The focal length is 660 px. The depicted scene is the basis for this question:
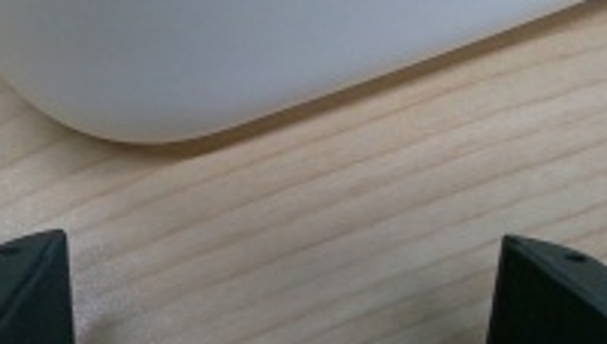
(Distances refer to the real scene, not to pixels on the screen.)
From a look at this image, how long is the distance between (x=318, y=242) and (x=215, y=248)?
0.062 ft

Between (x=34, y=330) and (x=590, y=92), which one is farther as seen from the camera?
(x=590, y=92)

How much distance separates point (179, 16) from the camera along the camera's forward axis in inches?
3.80

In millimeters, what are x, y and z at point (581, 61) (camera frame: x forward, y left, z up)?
(155, -60, 23)

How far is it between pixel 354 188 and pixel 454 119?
28 mm

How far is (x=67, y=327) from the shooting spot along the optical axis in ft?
0.285

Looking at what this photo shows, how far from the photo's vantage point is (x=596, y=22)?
0.533 ft

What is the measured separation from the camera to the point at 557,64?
0.504ft

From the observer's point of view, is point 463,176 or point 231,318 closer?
point 231,318

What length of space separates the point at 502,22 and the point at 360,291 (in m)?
0.061

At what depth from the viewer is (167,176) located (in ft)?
0.414

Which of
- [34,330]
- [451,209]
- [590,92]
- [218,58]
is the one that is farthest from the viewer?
[590,92]

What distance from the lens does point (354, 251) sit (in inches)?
4.79

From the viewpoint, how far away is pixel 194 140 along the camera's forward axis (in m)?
0.131

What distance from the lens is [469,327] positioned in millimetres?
116

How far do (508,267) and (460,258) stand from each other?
3.5 cm

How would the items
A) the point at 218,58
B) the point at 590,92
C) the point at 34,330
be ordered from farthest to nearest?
1. the point at 590,92
2. the point at 218,58
3. the point at 34,330

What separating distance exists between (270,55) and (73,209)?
0.154ft

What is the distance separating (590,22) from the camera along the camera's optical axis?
0.162 meters

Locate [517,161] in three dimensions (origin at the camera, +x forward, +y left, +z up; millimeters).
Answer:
(138, -42, 2)

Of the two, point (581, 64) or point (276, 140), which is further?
point (581, 64)

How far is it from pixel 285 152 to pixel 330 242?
0.071ft

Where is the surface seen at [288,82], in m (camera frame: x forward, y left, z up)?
(0.116, 0.003, 0.015)
